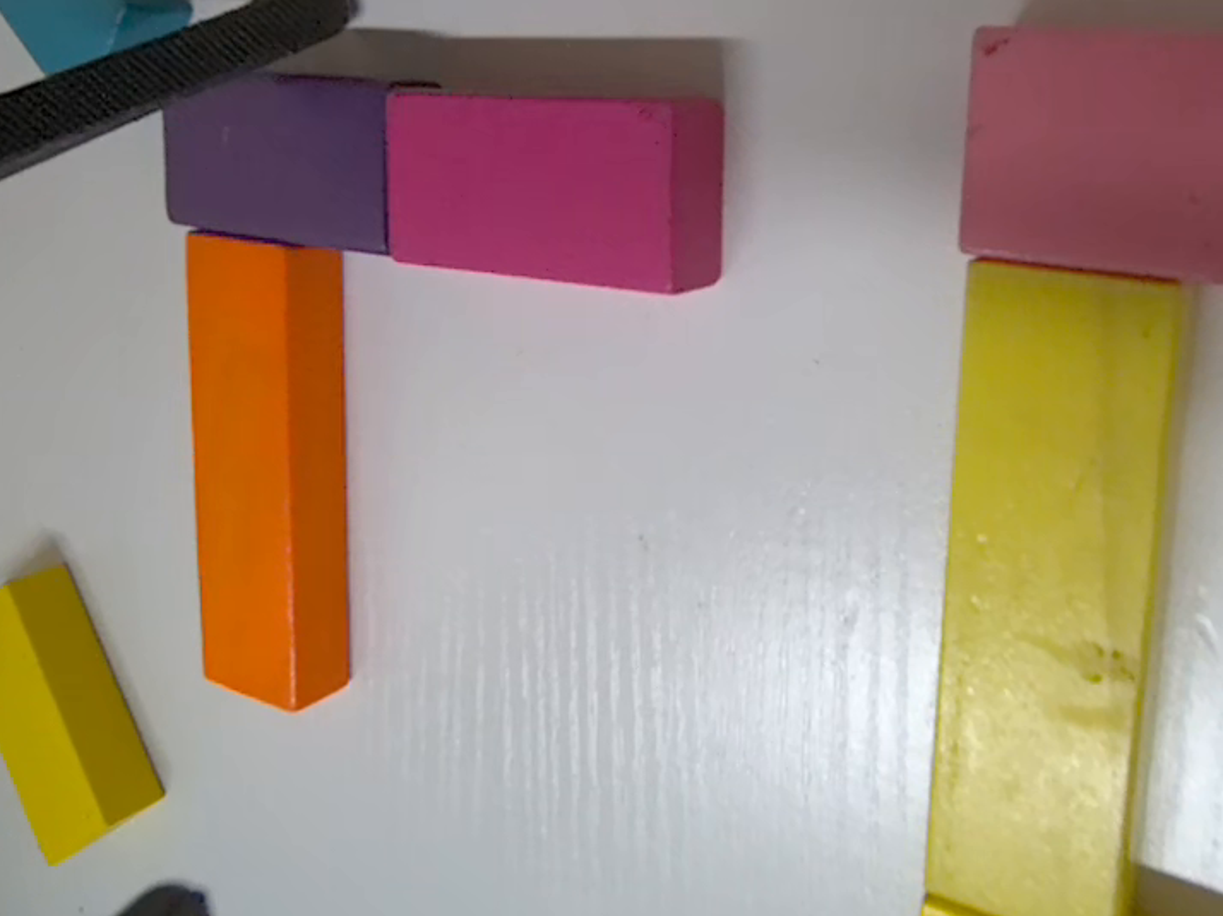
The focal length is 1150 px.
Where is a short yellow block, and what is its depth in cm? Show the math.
Location: (41, 678)
Edge pixels: (3, 588), (106, 830)
Span in pixels = sqrt((106 - 3)^2 + (830 - 588)^2) = 263 px
Actual span: about 5.7 cm
Depth = focal length * actual span / span in pixels = 1150 * 5.7 / 263 = 24.9 cm
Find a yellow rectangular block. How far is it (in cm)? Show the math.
Location: (1069, 343)
Edge pixels: (946, 598), (1154, 618)
Span in pixels = sqrt((1154 - 946)^2 + (618 - 598)^2) = 209 px
Actual span: about 2.8 cm
Depth = focal length * actual span / span in pixels = 1150 * 2.8 / 209 = 15.4 cm
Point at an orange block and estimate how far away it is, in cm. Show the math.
Location: (259, 293)
Edge pixels: (263, 243), (274, 704)
Span in pixels = sqrt((274 - 263)^2 + (704 - 243)^2) = 461 px
Actual span: about 8.5 cm
Depth = focal length * actual span / span in pixels = 1150 * 8.5 / 461 = 21.2 cm
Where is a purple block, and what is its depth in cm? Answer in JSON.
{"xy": [271, 142], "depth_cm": 20.8}
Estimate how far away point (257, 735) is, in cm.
24.9
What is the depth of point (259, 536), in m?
0.224
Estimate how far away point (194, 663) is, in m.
0.255
